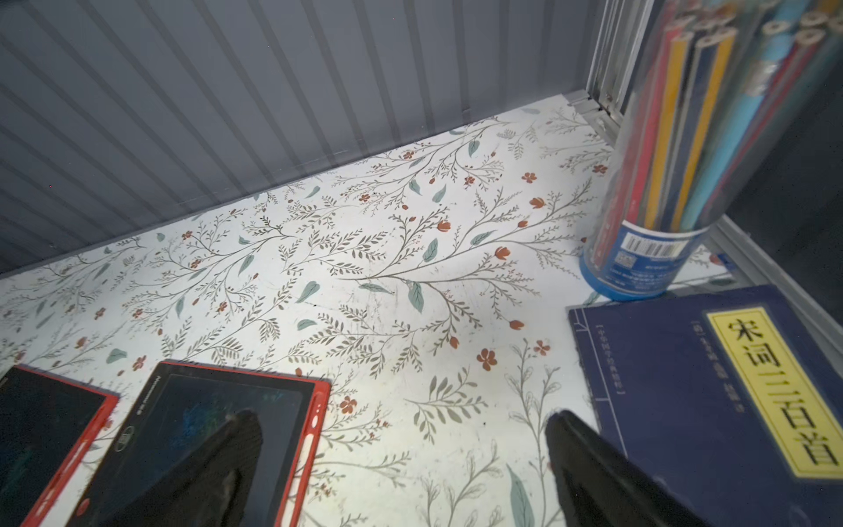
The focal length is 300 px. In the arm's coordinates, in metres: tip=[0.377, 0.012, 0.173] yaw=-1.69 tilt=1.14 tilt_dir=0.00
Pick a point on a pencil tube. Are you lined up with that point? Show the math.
Pencil tube: pixel (680, 162)
Going straight down, the gripper lands at: (464, 471)
Offset right in the picture ≈ 0.141 m
Offset up in the picture ≈ 0.117 m
Picture right, in the arm's axes = (cos(yaw), sin(yaw)) = (cos(-1.69), sin(-1.69)) = (-0.119, -0.993)
Picture up, in the arm's axes = (-sin(yaw), cos(yaw)) = (0.993, -0.119)
Move = offset right × picture right + offset up × picture up = 0.141 × (-0.119, -0.993) + 0.117 × (0.993, -0.119) = (0.099, -0.154) m
Target = tip + move = (0.377, 0.012) + (0.099, -0.154) = (0.476, -0.142) m
Length of the move = √(0.099² + (-0.154)²) = 0.183 m
Lined up (within 0.02 m)? 0.183 ≥ 0.02, so no
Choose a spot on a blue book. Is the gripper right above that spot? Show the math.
Blue book: pixel (712, 388)
Going straight down, the gripper lands at: (464, 471)
Offset right in the picture ≈ 0.167 m
Offset up in the picture ≈ 0.040 m
Picture right, in the arm's axes = (cos(yaw), sin(yaw)) = (cos(-1.69), sin(-1.69)) = (-0.119, -0.993)
Picture up, in the arm's axes = (-sin(yaw), cos(yaw)) = (0.993, -0.119)
Move = offset right × picture right + offset up × picture up = 0.167 × (-0.119, -0.993) + 0.040 × (0.993, -0.119) = (0.020, -0.171) m
Target = tip + move = (0.377, 0.012) + (0.020, -0.171) = (0.397, -0.159) m
Length of the move = √(0.020² + (-0.171)²) = 0.172 m
Lined up (within 0.02 m)? 0.172 ≥ 0.02, so no
